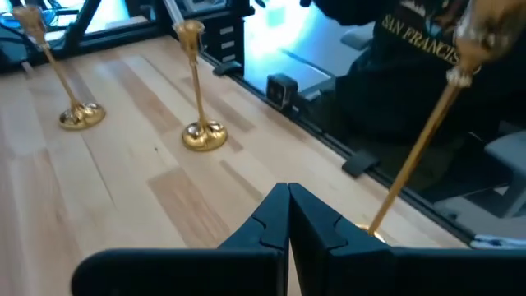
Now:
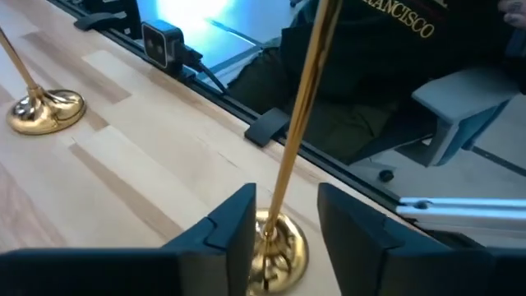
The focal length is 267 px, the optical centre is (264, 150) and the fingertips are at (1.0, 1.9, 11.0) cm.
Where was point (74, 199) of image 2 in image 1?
[228, 198]
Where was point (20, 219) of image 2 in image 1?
[198, 207]
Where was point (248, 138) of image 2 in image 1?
[344, 169]
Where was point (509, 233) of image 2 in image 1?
out of view
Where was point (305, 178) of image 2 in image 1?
[395, 209]
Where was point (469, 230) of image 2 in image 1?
out of view
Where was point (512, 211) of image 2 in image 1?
out of view
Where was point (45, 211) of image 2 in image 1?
[212, 204]
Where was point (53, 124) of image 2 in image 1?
[210, 145]
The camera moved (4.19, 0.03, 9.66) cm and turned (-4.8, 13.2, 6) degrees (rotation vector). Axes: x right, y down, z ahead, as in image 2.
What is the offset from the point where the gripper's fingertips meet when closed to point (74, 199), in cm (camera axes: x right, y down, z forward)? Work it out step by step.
In image 1: (228, 198)
Lens distortion: small
Without the rotation = (228, 198) rotated by (4.8, -13.2, -6) degrees = (168, 184)
Disparity in x = 168 - 74 = 94 px
Pixels from centre = 168 - 264 = -96 px
Depth = (focal length * move right - pixels from centre * move ahead) / disparity = (267 * 4.19 - (-96) * 9.66) / 94 = (1118.73 - (-927.36)) / 94 = 2046.09 / 94 = 21.8 cm
Right of the camera ~ -15.8 cm
Down from the camera ~ 4.0 cm
From the fingertips = (right, down, depth) - fingertips = (-15.8, 4.0, 21.8) - (1.0, 1.9, 11.0) = (-16.8, 2.1, 10.8) cm
Would closing now pinch that exact spot? no
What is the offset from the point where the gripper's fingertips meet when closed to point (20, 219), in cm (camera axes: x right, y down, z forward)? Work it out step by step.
In image 1: (198, 207)
Lens distortion: small
Without the rotation = (198, 207) rotated by (4.8, -13.2, -6) degrees = (135, 198)
Disparity in x = 135 - 20 = 115 px
Pixels from centre = 135 - 264 = -129 px
Depth = (focal length * move right - pixels from centre * move ahead) / disparity = (267 * 4.19 - (-129) * 9.66) / 115 = (1118.73 - (-1246.14)) / 115 = 2364.87 / 115 = 20.6 cm
Right of the camera ~ -19.1 cm
Down from the camera ~ 5.4 cm
From the fingertips = (right, down, depth) - fingertips = (-19.1, 5.4, 20.6) - (1.0, 1.9, 11.0) = (-20.1, 3.5, 9.6) cm
Would closing now pinch that exact spot? no
